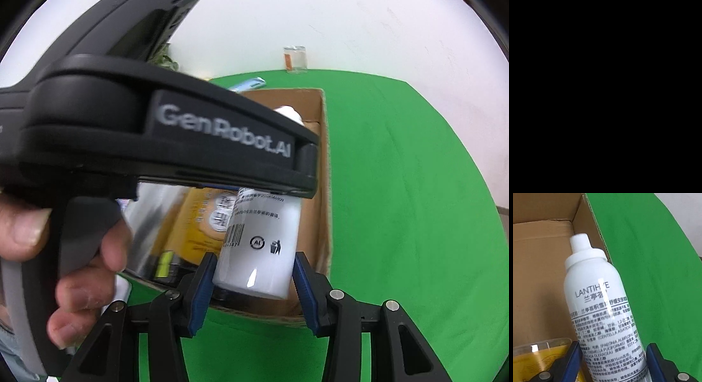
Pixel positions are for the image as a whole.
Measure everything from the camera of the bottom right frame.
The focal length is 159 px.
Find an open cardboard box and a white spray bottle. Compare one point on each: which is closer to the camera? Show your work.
Open cardboard box: pixel (515, 260), depth: about 19.4 cm
White spray bottle: pixel (602, 321), depth: about 9.8 cm
Depths: 9.8 < 19.4
Answer: white spray bottle
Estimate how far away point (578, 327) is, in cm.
10.4
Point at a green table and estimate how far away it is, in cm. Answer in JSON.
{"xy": [651, 255], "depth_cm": 33.0}
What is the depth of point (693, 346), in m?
0.280
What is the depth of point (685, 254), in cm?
40.5
